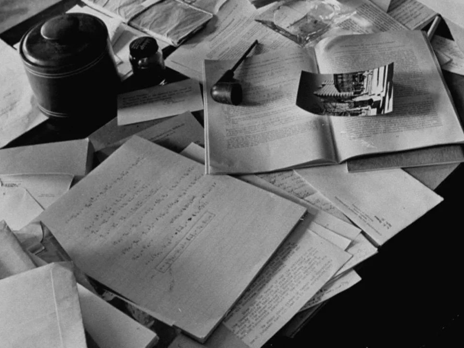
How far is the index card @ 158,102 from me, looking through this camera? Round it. about 1.2 meters
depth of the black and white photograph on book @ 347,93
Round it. about 1.2 meters
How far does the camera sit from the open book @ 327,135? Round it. about 1.2 meters
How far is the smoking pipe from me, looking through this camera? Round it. about 1.2 meters
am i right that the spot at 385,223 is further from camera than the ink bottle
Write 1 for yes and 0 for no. 0
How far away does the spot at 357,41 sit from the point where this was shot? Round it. about 1.3 meters
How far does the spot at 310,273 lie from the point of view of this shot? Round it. about 1.0 meters
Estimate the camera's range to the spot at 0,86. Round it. about 1.3 meters
